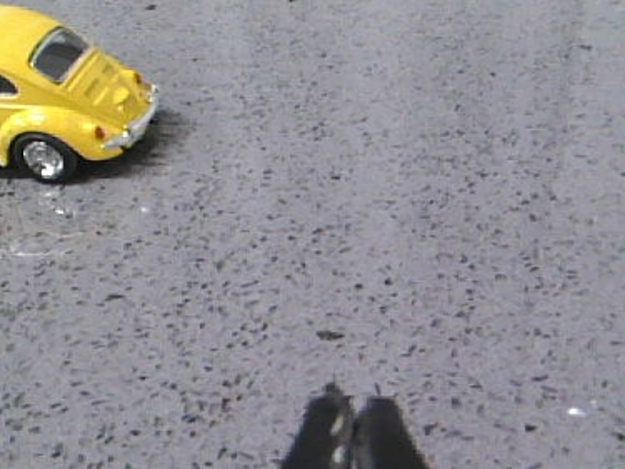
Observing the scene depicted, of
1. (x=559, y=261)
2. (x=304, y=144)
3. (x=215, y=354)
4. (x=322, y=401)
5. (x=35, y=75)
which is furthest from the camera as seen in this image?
(x=304, y=144)

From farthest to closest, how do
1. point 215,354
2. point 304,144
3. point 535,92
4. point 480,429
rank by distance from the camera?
1. point 535,92
2. point 304,144
3. point 215,354
4. point 480,429

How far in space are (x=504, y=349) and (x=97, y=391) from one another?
91 millimetres

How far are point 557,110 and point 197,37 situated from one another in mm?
145

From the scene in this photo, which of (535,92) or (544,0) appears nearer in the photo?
(535,92)

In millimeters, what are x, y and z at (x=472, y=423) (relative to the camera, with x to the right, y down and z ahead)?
(33, 39, 168)

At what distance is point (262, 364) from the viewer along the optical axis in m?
0.18

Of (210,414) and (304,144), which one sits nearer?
(210,414)

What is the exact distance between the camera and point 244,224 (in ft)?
0.74

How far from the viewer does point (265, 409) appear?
174 mm

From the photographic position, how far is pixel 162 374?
18.4cm

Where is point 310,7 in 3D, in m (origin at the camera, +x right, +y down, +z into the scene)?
(-0.001, -0.096, 0.347)

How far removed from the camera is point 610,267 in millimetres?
205

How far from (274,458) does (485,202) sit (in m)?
0.10

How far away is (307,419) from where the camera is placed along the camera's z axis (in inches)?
4.03

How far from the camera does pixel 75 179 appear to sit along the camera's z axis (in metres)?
0.25

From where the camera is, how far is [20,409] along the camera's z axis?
17.8 cm

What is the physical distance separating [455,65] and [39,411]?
0.19m

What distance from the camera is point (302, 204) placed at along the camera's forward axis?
234 mm

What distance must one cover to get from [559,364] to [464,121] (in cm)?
10.9

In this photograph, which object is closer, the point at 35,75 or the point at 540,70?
the point at 35,75

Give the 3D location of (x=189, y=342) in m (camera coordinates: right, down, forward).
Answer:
(-0.029, 0.025, 0.191)

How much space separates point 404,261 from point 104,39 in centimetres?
18.1
